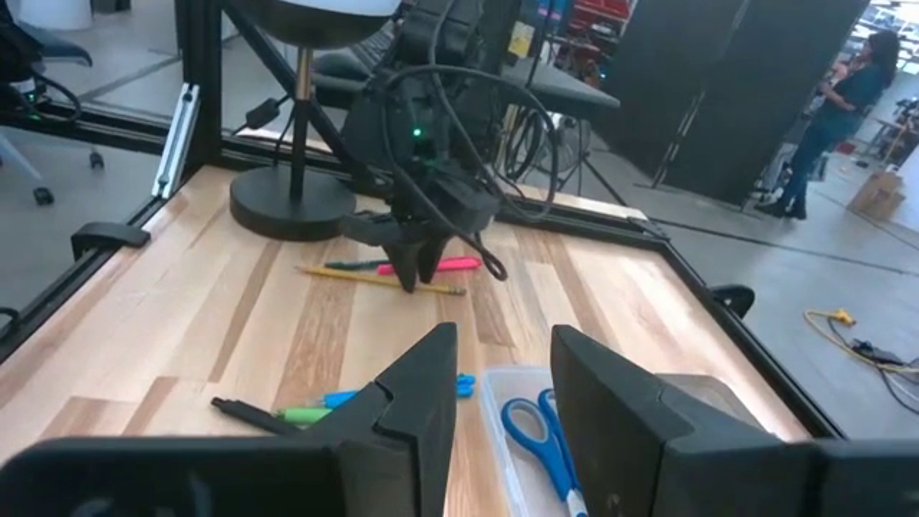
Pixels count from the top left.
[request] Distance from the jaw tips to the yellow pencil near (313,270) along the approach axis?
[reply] Approx. 37.3 cm.
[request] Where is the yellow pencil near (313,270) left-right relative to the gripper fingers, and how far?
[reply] Roughly 17.0 cm to the left for the yellow pencil near (313,270).
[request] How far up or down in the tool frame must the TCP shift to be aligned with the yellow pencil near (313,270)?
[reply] The up/down move of the end effector in its own frame that lines it up with the yellow pencil near (313,270) is 13.0 cm down.
